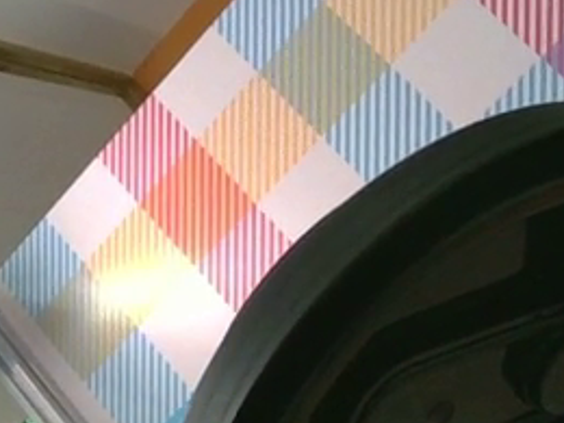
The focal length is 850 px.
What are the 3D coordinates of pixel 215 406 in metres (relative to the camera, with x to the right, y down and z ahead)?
(-0.006, 0.018, 0.080)

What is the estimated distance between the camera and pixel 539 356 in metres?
0.119

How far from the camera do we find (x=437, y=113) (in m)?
0.760

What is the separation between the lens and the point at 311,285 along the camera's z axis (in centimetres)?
7.8

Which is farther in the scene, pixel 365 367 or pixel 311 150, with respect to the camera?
pixel 311 150

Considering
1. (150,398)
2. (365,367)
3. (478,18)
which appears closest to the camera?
(365,367)

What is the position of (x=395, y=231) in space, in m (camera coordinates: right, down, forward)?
(0.010, 0.002, 0.078)

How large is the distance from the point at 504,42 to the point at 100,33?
2.660 meters

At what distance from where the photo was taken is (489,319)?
0.369 feet

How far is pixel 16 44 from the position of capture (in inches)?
111.04

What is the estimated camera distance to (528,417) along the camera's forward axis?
0.123 meters

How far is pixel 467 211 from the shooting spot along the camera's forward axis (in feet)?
0.267

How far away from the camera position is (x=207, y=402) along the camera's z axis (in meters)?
0.081

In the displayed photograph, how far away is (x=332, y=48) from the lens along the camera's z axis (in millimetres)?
791

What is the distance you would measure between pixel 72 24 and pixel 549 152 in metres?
3.096

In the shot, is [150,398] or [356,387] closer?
[356,387]

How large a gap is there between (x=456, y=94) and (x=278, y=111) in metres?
0.162

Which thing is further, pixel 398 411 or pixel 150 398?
pixel 150 398

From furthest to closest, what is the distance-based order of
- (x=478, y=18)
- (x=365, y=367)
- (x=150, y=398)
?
(x=150, y=398), (x=478, y=18), (x=365, y=367)

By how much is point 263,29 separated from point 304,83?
0.221 feet

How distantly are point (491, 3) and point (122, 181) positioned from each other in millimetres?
386

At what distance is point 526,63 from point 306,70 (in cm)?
19.0

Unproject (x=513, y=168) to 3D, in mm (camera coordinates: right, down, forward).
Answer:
(22, -4, 84)
